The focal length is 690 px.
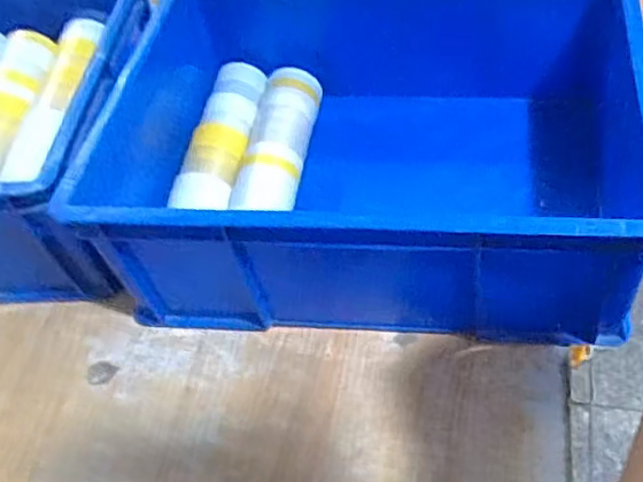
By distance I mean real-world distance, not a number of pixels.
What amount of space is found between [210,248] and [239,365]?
5.36 inches

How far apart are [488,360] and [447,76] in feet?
1.07

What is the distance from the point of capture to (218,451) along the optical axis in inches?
22.98

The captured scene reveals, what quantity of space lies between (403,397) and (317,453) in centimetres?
8.6

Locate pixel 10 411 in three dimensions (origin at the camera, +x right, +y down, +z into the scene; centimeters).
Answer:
(-27.1, 15.0, 64.1)

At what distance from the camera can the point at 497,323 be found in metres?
0.59

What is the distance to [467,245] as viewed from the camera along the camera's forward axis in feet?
1.63

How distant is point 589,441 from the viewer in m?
1.25

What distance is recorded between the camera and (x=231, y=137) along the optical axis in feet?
2.39

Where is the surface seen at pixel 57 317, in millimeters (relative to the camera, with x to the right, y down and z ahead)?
(-251, 73, 693)

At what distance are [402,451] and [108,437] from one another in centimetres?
24.7

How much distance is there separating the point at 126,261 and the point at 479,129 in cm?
39.0

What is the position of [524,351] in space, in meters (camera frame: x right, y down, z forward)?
(0.179, 0.098, 0.595)

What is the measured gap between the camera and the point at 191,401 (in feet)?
2.03

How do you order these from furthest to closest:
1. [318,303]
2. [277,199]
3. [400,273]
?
[277,199] > [318,303] > [400,273]

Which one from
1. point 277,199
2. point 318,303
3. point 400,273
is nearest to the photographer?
point 400,273

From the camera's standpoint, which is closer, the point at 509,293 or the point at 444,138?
the point at 509,293

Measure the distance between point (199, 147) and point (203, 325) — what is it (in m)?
0.18

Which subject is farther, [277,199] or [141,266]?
[277,199]

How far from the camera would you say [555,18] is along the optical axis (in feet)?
2.19

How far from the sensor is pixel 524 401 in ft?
1.86

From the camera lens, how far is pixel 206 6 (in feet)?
2.39

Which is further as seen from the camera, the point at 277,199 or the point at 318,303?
the point at 277,199
